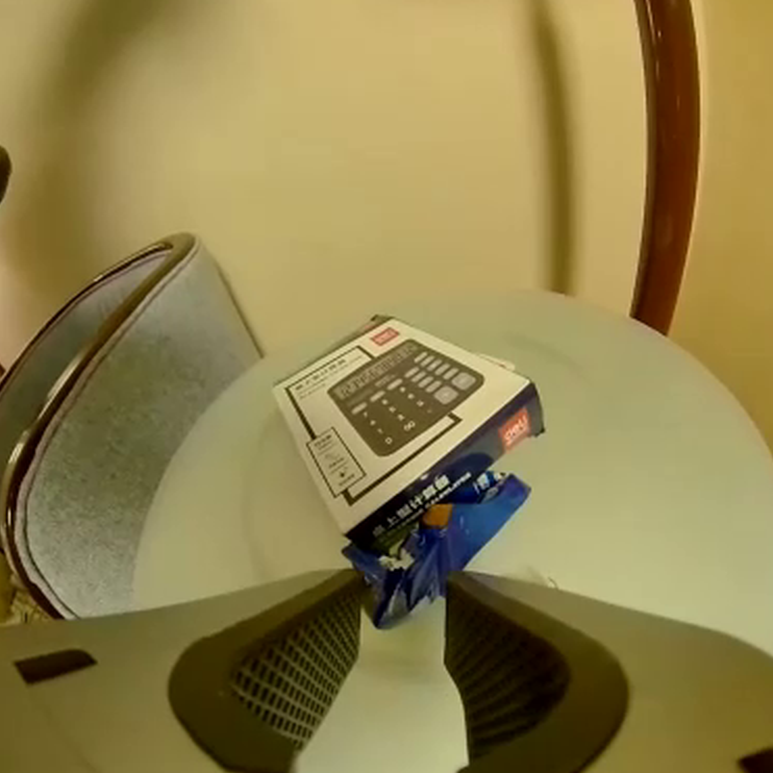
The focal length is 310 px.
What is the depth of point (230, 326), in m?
0.510
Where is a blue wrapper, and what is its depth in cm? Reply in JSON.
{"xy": [409, 571], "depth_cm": 13.3}
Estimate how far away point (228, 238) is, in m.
0.580
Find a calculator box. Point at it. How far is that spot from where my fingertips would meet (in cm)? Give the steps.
Where the fingertips would meet: at (379, 558), depth: about 10.7 cm
Calculator box: at (394, 417), depth: about 18.0 cm
Forward = object depth - fingertip depth = 18.0 - 10.7 = 7.3 cm
Right of the fingertips: about 0.4 cm
Down from the fingertips: about -4.9 cm
Total distance = sqrt(forward^2 + right^2 + down^2) = sqrt(7.3^2 + 0.4^2 + (-4.9)^2) = 8.8 cm
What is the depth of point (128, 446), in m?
0.296
